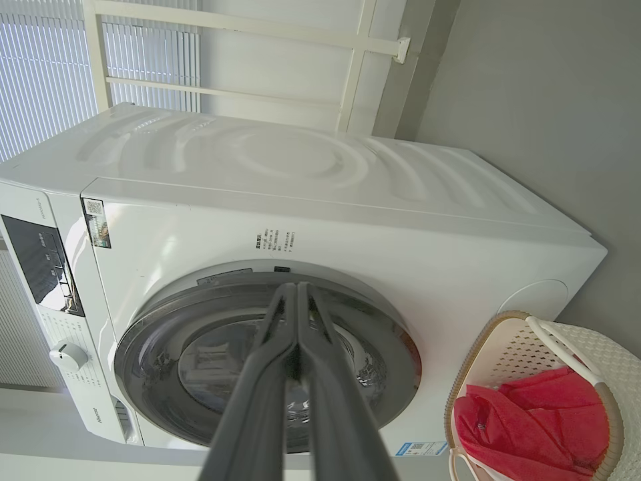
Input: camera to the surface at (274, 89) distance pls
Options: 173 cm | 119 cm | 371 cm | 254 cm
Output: 119 cm
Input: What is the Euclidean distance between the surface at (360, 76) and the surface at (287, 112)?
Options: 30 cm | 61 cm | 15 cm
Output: 30 cm
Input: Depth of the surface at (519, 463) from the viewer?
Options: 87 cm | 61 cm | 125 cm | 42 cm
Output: 42 cm
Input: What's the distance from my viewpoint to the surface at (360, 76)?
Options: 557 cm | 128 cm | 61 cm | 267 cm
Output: 128 cm
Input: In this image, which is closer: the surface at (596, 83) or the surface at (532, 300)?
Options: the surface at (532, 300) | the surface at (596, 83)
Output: the surface at (532, 300)
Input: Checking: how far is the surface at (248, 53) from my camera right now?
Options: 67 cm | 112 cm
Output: 112 cm
